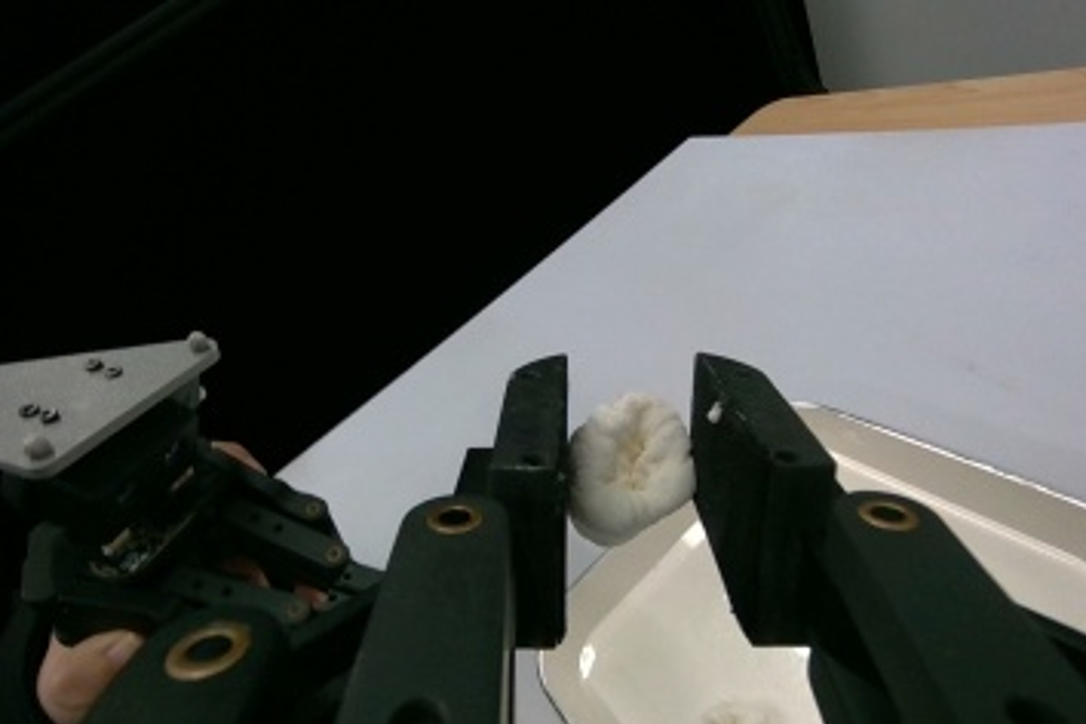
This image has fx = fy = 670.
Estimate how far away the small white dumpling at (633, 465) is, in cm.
9.0
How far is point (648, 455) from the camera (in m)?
0.089
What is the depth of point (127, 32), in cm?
90.5
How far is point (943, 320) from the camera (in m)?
0.288
